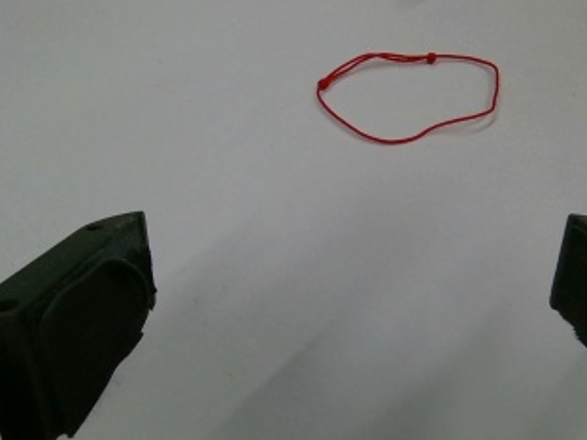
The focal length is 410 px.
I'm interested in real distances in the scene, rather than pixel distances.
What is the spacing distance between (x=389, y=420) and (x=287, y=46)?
0.184 meters

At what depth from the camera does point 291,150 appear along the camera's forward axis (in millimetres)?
179

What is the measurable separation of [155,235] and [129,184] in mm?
31

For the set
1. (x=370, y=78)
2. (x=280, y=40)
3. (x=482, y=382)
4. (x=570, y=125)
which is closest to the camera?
(x=482, y=382)

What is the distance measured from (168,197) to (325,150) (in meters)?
0.069

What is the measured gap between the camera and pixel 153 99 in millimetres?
206

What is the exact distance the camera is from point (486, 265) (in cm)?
14.0

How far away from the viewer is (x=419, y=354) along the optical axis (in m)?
0.127

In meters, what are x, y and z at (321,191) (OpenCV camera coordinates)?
(0.012, -0.011, 0.165)

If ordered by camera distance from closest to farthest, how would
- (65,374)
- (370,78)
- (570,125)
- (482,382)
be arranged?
1. (65,374)
2. (482,382)
3. (570,125)
4. (370,78)

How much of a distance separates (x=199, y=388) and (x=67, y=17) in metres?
0.238

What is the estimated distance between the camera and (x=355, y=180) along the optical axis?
166 mm

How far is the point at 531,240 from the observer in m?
0.143

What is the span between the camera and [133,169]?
0.599ft

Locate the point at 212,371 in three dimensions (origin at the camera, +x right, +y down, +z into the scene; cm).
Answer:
(-2.6, 4.8, 13.2)

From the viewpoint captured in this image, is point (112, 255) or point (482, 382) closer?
point (112, 255)

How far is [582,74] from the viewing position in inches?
7.26

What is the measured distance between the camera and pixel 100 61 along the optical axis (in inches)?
8.94

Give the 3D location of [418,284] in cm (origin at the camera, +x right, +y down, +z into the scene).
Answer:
(4.3, 2.2, 13.9)

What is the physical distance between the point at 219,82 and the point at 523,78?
148mm

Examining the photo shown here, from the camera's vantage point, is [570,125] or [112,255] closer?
[112,255]

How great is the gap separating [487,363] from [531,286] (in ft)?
0.106

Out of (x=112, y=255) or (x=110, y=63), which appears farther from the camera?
(x=110, y=63)
